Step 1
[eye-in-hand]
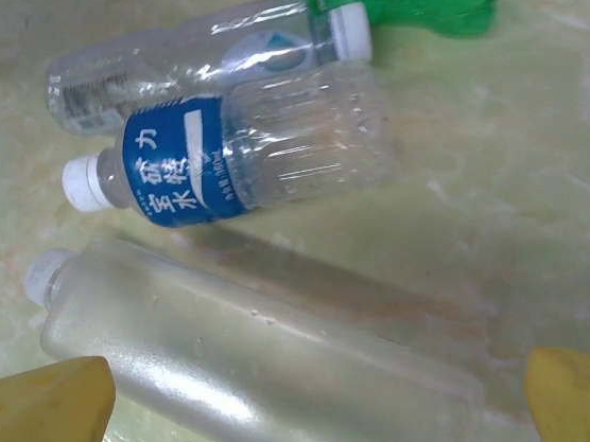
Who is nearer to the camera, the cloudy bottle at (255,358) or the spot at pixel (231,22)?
cloudy bottle at (255,358)
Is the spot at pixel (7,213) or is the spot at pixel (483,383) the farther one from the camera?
spot at pixel (7,213)
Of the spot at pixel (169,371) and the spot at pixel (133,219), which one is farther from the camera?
spot at pixel (133,219)
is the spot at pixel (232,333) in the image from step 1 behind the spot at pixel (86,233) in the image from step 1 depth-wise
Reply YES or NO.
NO
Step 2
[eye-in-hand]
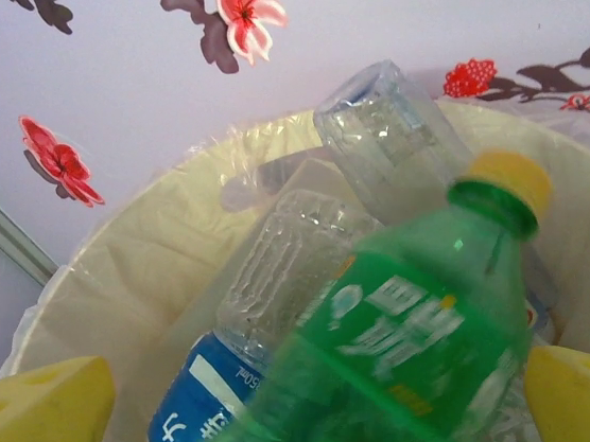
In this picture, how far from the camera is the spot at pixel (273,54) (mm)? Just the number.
278
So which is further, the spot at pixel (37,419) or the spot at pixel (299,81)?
spot at pixel (299,81)
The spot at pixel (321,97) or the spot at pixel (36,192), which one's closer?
spot at pixel (321,97)
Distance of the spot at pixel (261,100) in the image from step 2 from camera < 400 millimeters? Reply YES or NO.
YES
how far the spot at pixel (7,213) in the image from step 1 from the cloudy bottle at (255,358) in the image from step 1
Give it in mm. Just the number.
218
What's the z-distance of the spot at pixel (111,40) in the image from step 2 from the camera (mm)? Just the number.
315
